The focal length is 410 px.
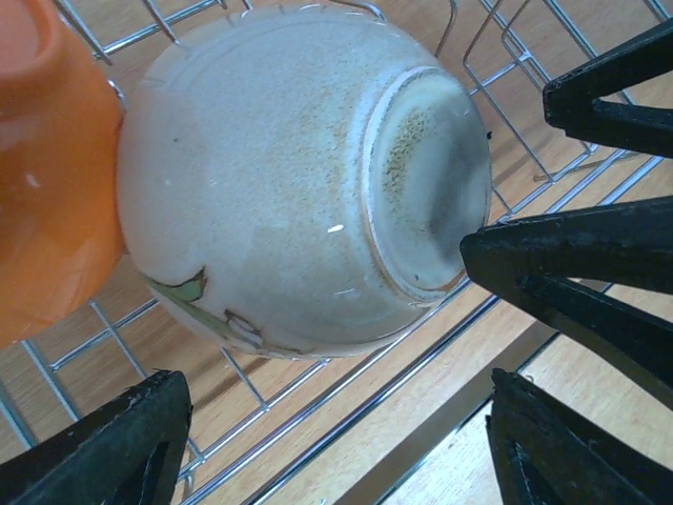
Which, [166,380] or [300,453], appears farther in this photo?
[300,453]

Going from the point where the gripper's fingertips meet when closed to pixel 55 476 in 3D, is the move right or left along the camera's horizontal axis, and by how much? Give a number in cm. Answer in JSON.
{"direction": "left", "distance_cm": 3.7}

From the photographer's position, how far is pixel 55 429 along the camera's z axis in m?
0.17

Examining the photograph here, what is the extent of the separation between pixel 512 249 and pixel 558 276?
0.42 inches

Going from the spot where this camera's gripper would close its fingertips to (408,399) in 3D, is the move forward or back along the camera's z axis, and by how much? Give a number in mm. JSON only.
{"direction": "forward", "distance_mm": 108}

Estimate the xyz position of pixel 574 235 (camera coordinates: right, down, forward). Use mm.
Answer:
(47, -3, 80)

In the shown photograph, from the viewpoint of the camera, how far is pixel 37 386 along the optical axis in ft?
0.58

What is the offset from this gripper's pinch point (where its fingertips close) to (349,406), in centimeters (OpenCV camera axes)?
(0.7, 4.2, 10.3)

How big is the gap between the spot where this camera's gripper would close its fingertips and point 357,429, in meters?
0.11

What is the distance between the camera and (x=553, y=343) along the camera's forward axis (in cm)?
22.3

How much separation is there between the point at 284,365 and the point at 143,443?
0.12 metres

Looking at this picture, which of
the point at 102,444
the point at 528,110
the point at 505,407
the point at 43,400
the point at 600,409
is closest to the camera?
the point at 102,444

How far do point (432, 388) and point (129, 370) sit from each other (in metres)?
0.14

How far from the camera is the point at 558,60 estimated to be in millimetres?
263

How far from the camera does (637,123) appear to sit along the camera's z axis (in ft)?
0.41

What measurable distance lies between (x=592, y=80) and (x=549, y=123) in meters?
0.02

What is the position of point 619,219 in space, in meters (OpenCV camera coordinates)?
(0.052, -0.005, 0.074)

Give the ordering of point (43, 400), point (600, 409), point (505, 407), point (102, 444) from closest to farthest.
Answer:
point (102, 444), point (505, 407), point (43, 400), point (600, 409)

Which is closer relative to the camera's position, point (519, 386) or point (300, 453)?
point (519, 386)

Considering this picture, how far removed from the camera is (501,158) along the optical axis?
241mm

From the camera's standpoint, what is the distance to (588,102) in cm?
12.9

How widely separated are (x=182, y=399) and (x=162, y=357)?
10.6cm

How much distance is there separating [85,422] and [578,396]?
23.6 cm

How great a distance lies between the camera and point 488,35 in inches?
10.14

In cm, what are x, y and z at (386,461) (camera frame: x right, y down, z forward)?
(2.5, 10.1, 19.6)

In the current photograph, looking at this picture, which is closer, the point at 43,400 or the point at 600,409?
the point at 43,400

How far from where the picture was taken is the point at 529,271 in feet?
0.30
